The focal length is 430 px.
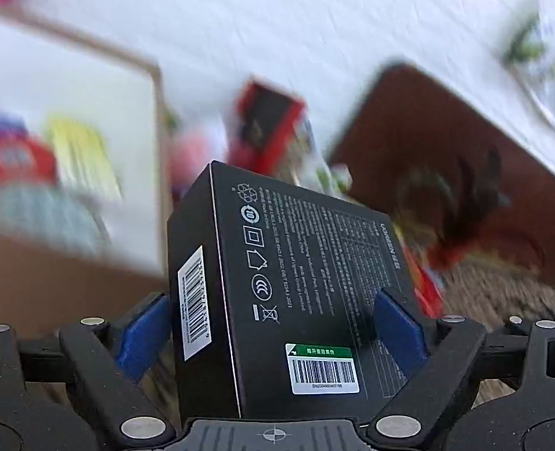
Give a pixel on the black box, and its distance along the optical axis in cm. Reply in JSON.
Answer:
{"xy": [300, 285], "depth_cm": 14.2}

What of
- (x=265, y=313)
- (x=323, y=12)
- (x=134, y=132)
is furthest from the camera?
(x=323, y=12)

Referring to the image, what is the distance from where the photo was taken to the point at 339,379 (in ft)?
0.426

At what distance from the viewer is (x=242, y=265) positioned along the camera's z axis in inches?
5.24

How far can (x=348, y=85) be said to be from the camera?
57.8cm

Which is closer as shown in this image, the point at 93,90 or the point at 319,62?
the point at 93,90

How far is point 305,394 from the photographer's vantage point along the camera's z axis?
0.394 ft

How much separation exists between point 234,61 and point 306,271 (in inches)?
17.36

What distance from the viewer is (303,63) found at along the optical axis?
1.787ft

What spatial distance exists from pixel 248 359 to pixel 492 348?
0.064 meters

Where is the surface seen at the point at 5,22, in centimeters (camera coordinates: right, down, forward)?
(-27.6, -20.0, 34.0)

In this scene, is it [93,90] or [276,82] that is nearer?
[93,90]

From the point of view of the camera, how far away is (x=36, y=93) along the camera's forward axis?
1.294 ft

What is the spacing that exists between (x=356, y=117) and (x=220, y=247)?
20.15 inches

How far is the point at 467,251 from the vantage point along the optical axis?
1.986ft

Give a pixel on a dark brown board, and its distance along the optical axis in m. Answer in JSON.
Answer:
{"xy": [418, 122], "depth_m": 0.619}

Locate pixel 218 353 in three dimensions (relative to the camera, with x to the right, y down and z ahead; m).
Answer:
(-0.016, 0.036, 0.118)

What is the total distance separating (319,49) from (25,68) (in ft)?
1.196

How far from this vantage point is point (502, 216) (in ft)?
2.583
